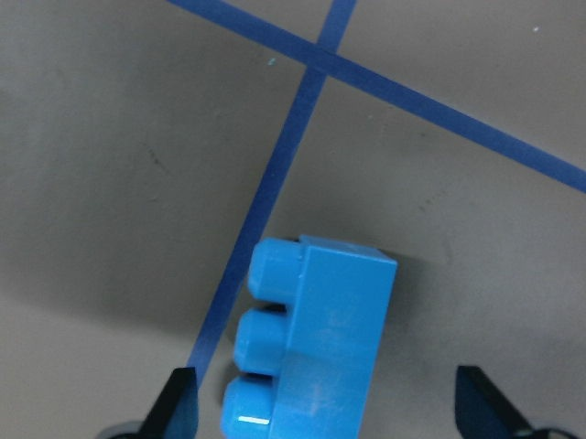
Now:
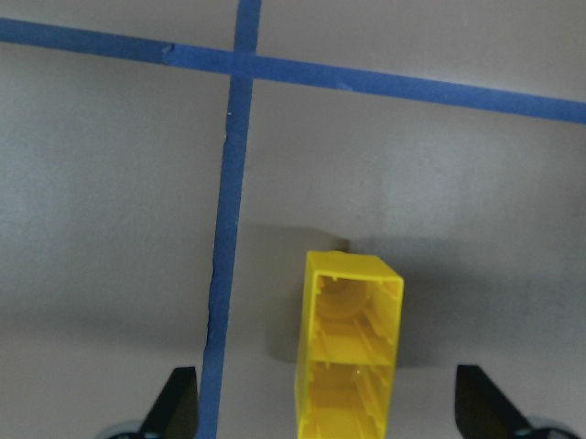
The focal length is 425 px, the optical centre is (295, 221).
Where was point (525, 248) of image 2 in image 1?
[54, 122]
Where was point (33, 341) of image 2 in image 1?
out of view
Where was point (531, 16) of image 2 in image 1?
out of view
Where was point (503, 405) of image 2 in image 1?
on the gripper
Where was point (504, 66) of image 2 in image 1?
out of view
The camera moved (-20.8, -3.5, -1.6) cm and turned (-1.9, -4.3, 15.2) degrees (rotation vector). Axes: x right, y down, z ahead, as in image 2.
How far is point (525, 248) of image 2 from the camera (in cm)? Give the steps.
Same point in image 1: (54, 122)
Lens distortion: small
Without the rotation = (54, 122) rotated by (1.9, 4.3, -15.2) degrees = (75, 172)
Disparity in x = 75 − 525 = -450 px
Pixels from centre = 75 − 295 = -220 px
Depth = (focal length × move right − pixels from centre × move ahead) / disparity = (425 × (-20.8) − (-220) × (-1.6)) / (-450) = (-8840 − 352) / (-450) = -9192 / (-450) = 20.4 cm
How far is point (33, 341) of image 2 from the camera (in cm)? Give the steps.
Same point in image 1: out of view, so can't triangulate
Estimated depth ≈ 19.4 cm
